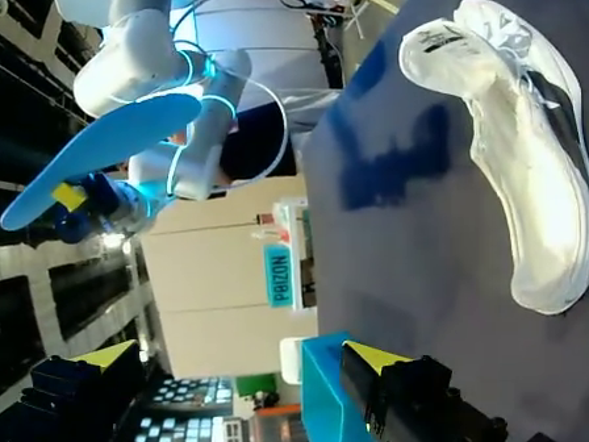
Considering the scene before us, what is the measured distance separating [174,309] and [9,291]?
3.754m

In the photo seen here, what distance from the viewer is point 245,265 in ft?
7.798

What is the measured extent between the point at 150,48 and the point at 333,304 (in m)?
0.850

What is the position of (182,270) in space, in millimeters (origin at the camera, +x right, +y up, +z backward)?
(-978, -431, -2265)

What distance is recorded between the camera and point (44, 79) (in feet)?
11.311

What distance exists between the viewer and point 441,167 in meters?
0.359

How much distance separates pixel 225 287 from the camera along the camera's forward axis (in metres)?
2.381

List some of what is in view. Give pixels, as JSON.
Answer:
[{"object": "shoe", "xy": [521, 142]}]

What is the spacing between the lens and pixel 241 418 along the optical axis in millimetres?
3020

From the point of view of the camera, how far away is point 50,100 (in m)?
3.712

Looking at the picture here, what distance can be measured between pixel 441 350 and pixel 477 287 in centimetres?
13.1

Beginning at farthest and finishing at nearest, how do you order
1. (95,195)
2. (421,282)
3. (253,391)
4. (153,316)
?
(153,316)
(253,391)
(421,282)
(95,195)

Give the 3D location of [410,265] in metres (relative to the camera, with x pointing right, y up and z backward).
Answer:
(0.209, -0.073, -0.459)

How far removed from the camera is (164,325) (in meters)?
2.322

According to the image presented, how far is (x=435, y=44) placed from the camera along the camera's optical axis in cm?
13.9

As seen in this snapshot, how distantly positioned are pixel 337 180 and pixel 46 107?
6301 millimetres

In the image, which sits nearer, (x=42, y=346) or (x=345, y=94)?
(x=345, y=94)

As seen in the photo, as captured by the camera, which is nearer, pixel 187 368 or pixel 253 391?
pixel 187 368
